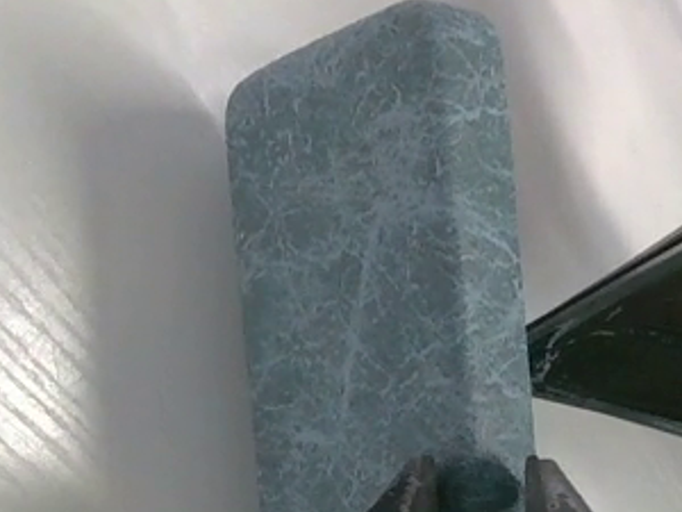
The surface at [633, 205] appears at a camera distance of 31.4 centimeters.
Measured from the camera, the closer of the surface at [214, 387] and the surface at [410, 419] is the surface at [410, 419].
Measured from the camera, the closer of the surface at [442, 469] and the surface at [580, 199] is the surface at [442, 469].
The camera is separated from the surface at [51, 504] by 17.8 centimeters.
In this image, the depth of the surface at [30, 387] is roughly 18.0 centimeters.
